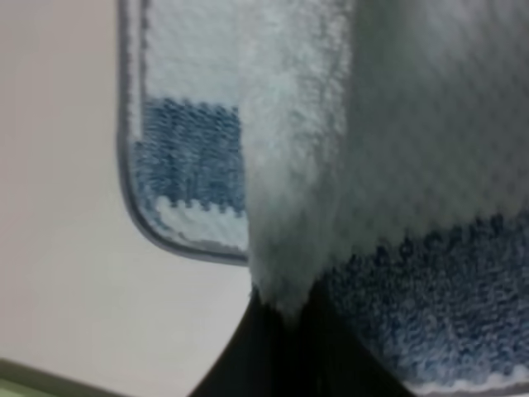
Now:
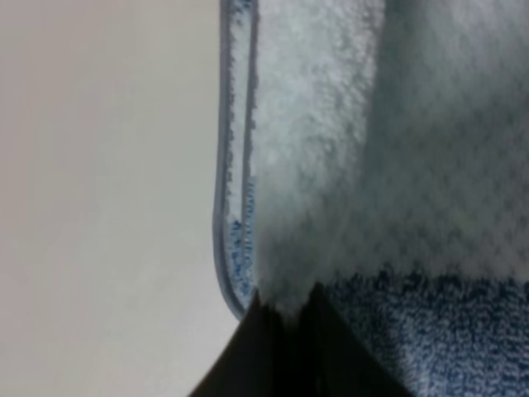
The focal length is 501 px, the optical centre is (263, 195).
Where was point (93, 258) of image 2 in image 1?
out of view
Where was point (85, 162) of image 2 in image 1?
out of view
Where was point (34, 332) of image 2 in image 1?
out of view
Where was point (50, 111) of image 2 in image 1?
out of view
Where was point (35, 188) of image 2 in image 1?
out of view
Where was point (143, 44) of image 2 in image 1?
out of view
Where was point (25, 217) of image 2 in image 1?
out of view
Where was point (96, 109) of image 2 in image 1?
out of view
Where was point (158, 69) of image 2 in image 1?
out of view
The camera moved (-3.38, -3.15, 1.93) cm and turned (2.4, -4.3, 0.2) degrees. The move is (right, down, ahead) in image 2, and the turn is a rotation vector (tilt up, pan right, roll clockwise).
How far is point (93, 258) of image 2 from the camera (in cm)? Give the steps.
Same point in image 1: out of view, so can't triangulate
Depth ≈ 24.4 cm
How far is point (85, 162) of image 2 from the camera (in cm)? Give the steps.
Same point in image 1: out of view, so can't triangulate
Depth ≈ 23.6 cm
